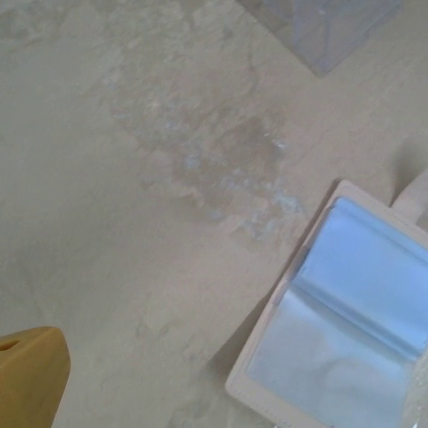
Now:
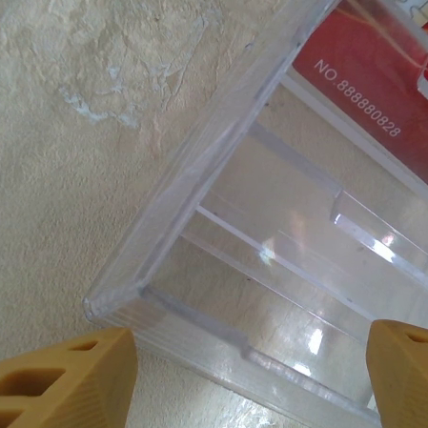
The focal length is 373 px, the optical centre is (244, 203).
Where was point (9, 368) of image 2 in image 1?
on the gripper
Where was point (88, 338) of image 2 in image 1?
on the gripper
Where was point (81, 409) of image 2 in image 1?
on the gripper
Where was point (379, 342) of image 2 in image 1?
on the gripper
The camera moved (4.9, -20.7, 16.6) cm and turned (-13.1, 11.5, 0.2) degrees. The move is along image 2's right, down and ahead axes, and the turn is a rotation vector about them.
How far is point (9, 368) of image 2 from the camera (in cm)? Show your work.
Same point in image 1: it moves with the camera, so can't triangulate
Depth ≈ 7.1 cm
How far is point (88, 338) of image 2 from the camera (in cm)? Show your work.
Same point in image 1: it moves with the camera, so can't triangulate
Depth ≈ 8.4 cm
